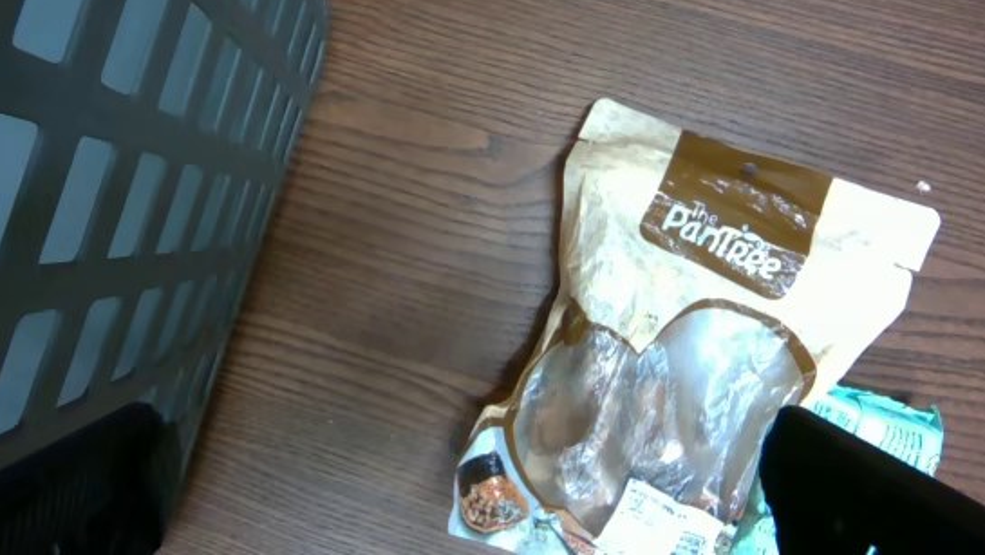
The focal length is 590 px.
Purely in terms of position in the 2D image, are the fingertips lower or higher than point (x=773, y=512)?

higher

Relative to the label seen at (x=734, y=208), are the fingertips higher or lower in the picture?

lower

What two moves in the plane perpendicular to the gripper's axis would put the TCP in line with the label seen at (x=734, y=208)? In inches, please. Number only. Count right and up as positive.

+5.0, -1.3

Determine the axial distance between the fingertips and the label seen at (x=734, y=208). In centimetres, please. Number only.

16.9

